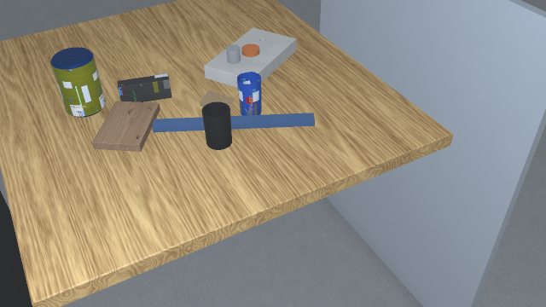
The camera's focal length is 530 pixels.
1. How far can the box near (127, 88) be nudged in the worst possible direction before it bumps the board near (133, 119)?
0.6 cm.
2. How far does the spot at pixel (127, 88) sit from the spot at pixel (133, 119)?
7.7 cm.
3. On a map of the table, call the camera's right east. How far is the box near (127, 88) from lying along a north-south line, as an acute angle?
76°.
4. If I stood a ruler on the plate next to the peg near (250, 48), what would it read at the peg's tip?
1.0 cm.
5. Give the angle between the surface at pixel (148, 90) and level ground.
90°.
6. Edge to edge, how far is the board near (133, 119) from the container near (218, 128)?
10.7 cm.
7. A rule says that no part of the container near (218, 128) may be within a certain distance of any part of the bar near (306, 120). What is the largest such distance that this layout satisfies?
1.2 cm.
